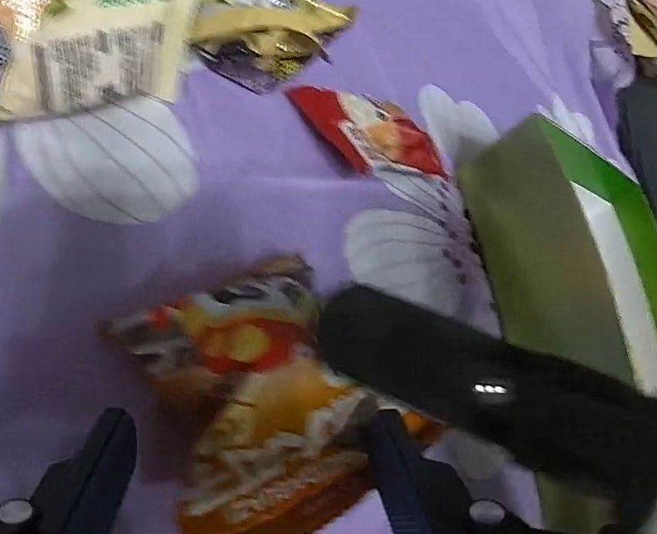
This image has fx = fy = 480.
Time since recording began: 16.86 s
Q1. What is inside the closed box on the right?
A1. The box is actually open.

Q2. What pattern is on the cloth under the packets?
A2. The cloth has large white flowers or petals with thin dark lines on them.

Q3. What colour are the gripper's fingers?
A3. Black

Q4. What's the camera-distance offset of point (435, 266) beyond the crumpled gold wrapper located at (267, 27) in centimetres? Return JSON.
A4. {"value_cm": 5.8}

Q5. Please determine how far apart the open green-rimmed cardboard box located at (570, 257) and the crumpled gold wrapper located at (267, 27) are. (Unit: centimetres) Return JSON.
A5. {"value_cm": 18.3}

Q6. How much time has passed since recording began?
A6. 16.86 seconds have passed since recording began.

